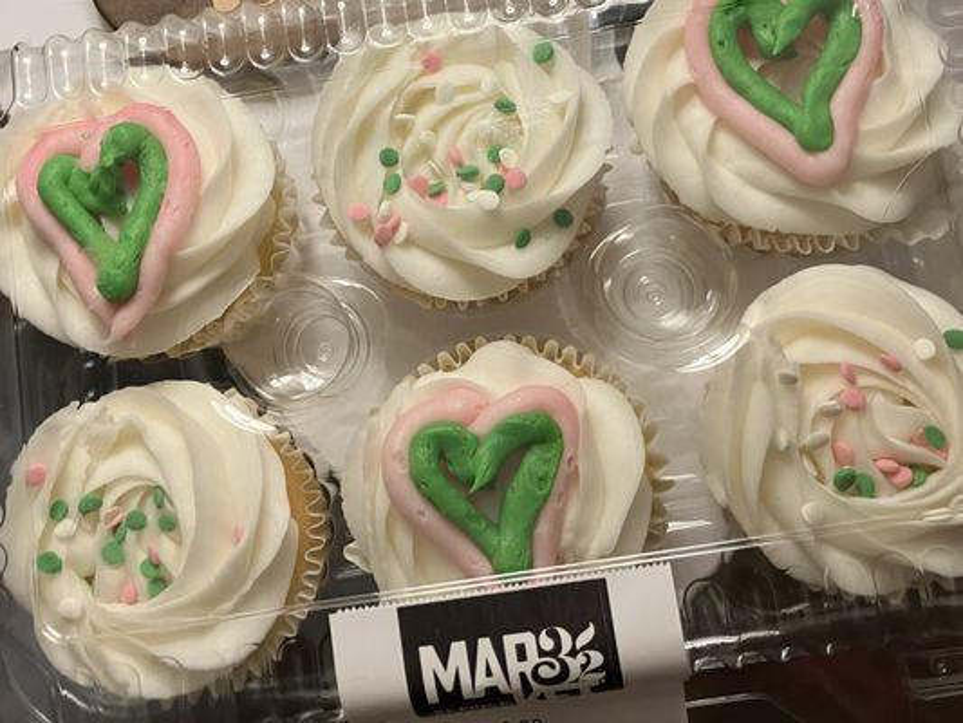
### For my lab report, what is the width of the green icing heart located at (x=109, y=203), in centimeters? Just the number.
2.7

### In the real world, how long is the paper cupcake liner located at (x=817, y=244), in centimeters? Just the number.
6.5

### the pink and green heart decoration located at (x=118, y=196), width
Answer in centimeters. Just the number.
4.0

### What size is the green icing heart located at (x=109, y=203) along its longest edge, in centimeters? Just the number.
3.9

### Tell me how wide the pink icing heart outline located at (x=161, y=230) is. Answer in centimeters. Just the number.
4.0

### camera to the vanilla frosting swirl located at (x=588, y=490) distance pls
Answer in centimeters. Just the number.
37.5

### Does the cupcake with green heart located at (x=501, y=469) measure less than 3 cm from side to side? (yes/no)
No.

